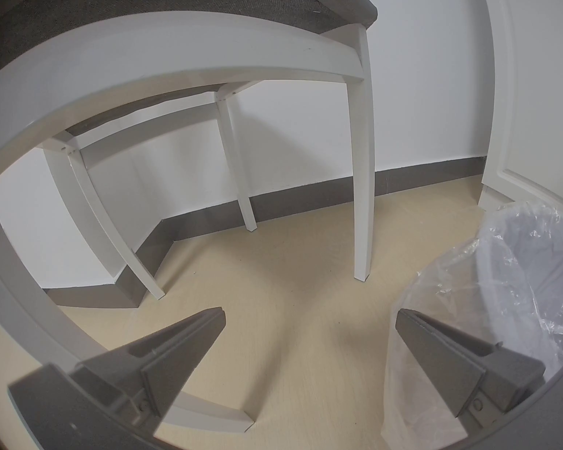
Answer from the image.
Input: What's the camera's distance to the spot at [206, 264]? [centimeters] Round it.
Output: 52
Input: Estimate depth: the spot at [235, 193]. [centimeters] Round it.
Output: 58
Input: How far away from the viewer does the spot at [300, 327] sit? [centimeters] Round it.
Output: 31
